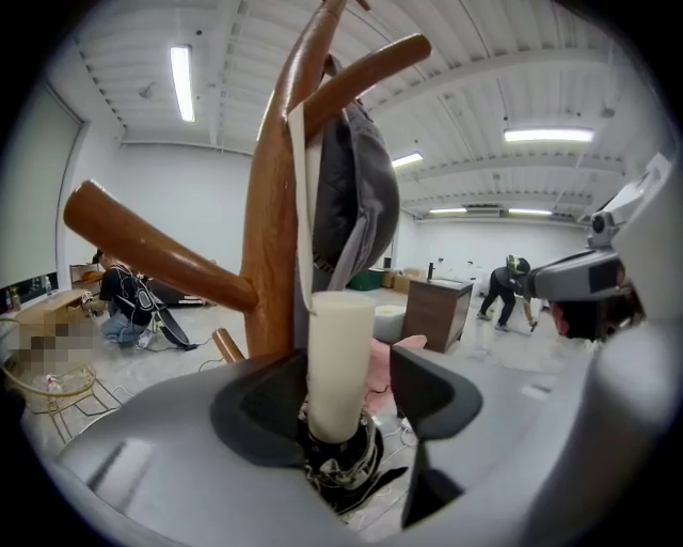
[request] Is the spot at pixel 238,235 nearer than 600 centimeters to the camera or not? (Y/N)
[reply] Y
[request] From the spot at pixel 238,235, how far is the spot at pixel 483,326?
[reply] Around 452 centimeters, point to point.
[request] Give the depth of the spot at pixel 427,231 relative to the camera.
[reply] 558 centimeters from the camera.
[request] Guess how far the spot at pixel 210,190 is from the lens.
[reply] Roughly 213 centimeters from the viewpoint.
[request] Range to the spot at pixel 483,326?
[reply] Roughly 209 centimeters.
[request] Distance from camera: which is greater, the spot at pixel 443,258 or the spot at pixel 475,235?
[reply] The spot at pixel 443,258, it's more distant.
